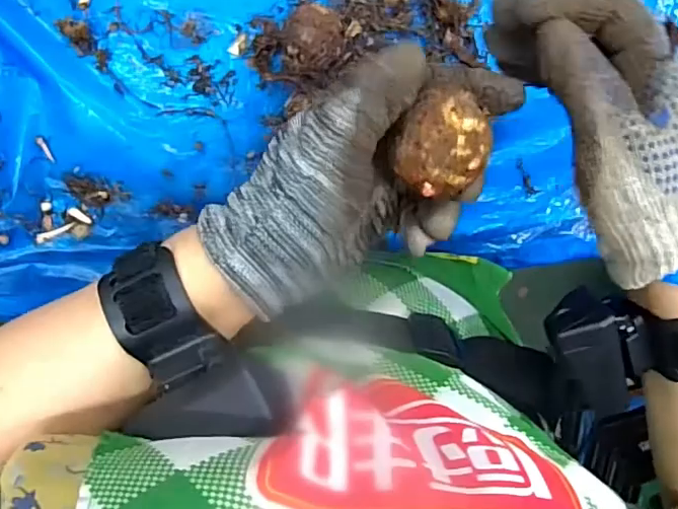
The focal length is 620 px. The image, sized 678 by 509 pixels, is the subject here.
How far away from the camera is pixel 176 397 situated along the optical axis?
9.76 inches

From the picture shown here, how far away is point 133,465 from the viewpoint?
20.0 cm

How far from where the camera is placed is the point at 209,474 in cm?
19.6

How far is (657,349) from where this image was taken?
0.266 metres

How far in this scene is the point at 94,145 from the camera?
0.425m

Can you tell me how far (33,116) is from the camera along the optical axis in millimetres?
414

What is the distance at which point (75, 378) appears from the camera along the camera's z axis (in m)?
0.241

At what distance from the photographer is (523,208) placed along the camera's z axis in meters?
0.451
